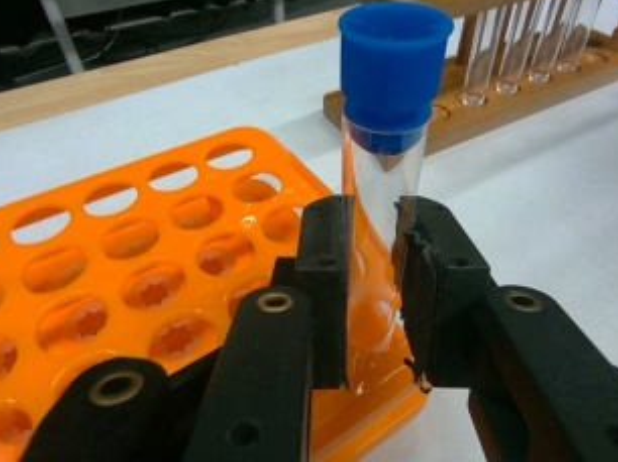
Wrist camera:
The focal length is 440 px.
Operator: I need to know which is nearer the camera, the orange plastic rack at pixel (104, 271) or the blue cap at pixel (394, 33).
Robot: It's the blue cap.
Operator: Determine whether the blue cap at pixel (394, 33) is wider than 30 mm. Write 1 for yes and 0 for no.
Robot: 0
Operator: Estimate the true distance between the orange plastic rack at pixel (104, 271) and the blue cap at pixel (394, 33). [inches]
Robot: Roughly 4.4 in.
